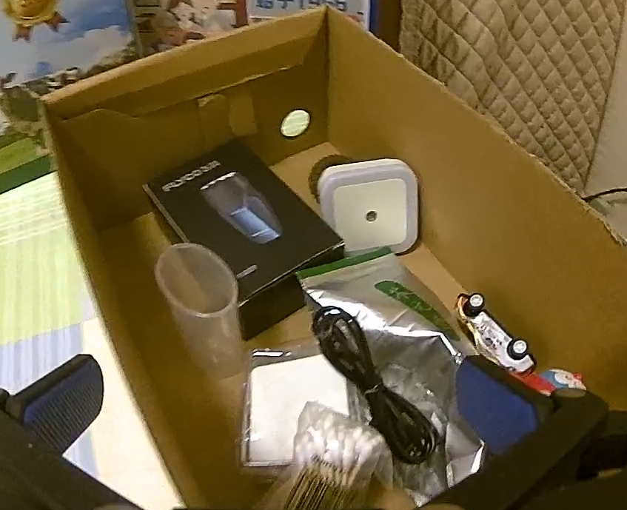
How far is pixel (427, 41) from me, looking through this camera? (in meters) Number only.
0.570
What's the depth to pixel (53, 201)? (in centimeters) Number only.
42.8
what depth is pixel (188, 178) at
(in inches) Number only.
14.7
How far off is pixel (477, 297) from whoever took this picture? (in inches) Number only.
12.7
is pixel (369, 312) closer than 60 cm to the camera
Yes.
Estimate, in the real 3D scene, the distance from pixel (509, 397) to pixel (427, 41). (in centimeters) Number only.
53.6
